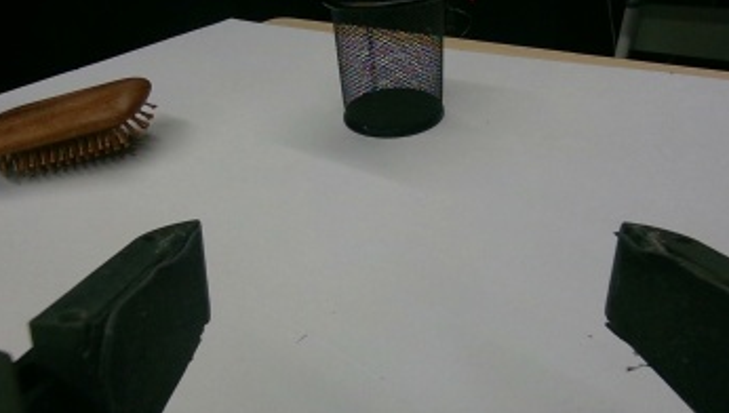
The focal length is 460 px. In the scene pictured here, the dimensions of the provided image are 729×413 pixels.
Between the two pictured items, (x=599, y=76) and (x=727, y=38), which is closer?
(x=599, y=76)

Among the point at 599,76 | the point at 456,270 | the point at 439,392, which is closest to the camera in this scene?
the point at 439,392

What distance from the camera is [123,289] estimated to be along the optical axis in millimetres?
63

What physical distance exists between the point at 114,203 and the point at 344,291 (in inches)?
7.44

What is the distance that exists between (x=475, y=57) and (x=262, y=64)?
0.236 metres

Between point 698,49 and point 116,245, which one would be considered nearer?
point 116,245

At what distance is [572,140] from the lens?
1.062ft

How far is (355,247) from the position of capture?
25.3 cm

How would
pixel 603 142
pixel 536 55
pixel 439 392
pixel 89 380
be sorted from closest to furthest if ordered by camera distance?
pixel 89 380 → pixel 439 392 → pixel 603 142 → pixel 536 55

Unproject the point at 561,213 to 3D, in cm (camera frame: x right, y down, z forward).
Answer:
(11.2, 0.4, 26.0)

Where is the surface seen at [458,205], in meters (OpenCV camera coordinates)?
(0.057, -0.001, 0.276)

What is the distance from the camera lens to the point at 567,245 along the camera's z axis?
0.239 meters

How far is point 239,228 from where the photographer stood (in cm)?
27.8

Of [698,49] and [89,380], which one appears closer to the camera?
[89,380]

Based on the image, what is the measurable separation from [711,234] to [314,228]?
0.695 ft

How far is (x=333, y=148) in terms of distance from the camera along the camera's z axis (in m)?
0.348

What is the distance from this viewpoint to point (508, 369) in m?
0.184

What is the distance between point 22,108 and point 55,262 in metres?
0.176

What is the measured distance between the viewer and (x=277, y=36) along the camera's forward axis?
60.7 cm

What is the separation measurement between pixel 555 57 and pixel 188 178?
0.402m

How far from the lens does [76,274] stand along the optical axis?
0.841 feet

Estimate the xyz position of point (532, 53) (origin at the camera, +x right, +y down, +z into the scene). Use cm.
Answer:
(19.2, -17.5, 52.4)
